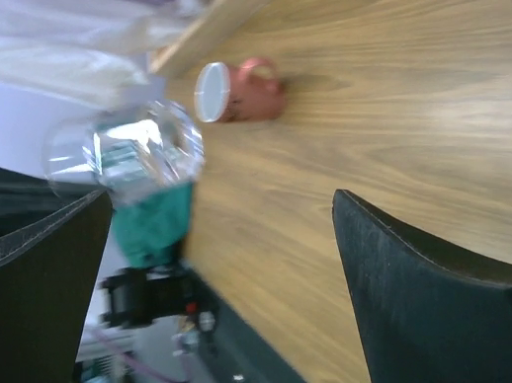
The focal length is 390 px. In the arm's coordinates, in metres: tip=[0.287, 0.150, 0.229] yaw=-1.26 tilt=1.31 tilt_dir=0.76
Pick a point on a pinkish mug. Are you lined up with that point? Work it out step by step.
Pinkish mug: at (238, 92)
Where the gripper would land if lowered straight down: (499, 205)
Gap right in the image ≈ -0.208 m
Gap up in the image ≈ 0.130 m
Image right, in the arm's axes = (cos(yaw), sin(yaw)) = (cos(-1.26), sin(-1.26)) = (0.306, -0.952)
Image up, in the arm's axes = (-sin(yaw), cos(yaw)) = (0.952, 0.306)
Move = gap right × image right + gap up × image up = -0.208 × (0.306, -0.952) + 0.130 × (0.952, 0.306) = (0.060, 0.238) m
Goal = tip + move = (0.287, 0.150) + (0.060, 0.238) = (0.347, 0.388) m
Length of the move = √(0.060² + 0.238²) = 0.245 m
Lined up (within 0.02 m)? 0.245 ≥ 0.02, so no
